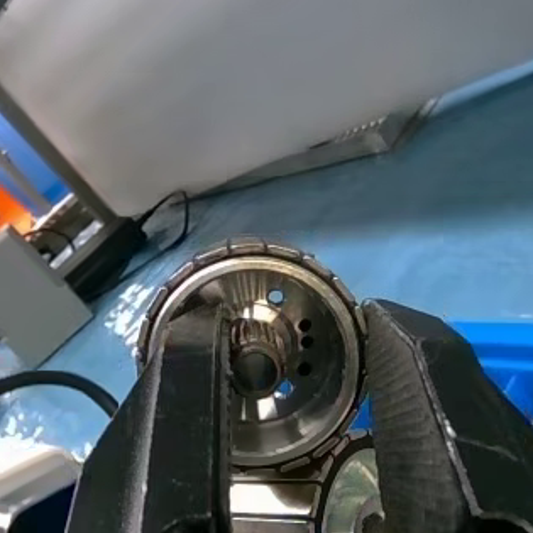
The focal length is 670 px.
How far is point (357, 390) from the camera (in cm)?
10.3
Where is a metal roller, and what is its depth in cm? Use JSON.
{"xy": [296, 320], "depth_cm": 10.5}
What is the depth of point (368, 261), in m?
0.565
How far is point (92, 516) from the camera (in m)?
0.064
